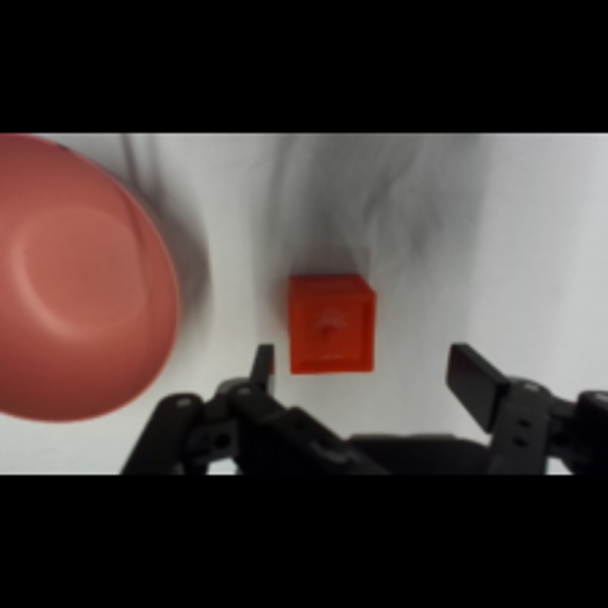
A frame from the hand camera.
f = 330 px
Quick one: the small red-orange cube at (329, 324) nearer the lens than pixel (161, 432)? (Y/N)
N
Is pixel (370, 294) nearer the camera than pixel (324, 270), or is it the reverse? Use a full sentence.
From the camera's viewpoint, the closer of pixel (370, 294) and pixel (324, 270) is pixel (370, 294).
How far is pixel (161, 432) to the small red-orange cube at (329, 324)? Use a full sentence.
The distance separating pixel (161, 432) and the small red-orange cube at (329, 324) is roughly 5.1 inches.
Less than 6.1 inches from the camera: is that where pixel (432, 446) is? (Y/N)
Y
